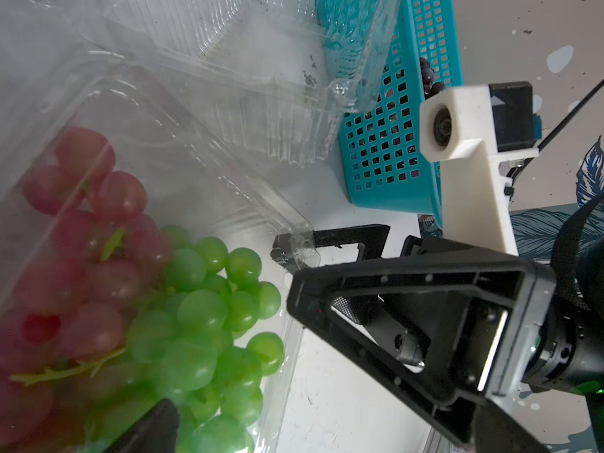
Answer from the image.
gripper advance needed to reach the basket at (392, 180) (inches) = 9.3
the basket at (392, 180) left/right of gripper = right
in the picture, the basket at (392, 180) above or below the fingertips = above
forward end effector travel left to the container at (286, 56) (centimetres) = 26.4
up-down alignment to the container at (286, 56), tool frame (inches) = 4.0 up
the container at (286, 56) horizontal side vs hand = left
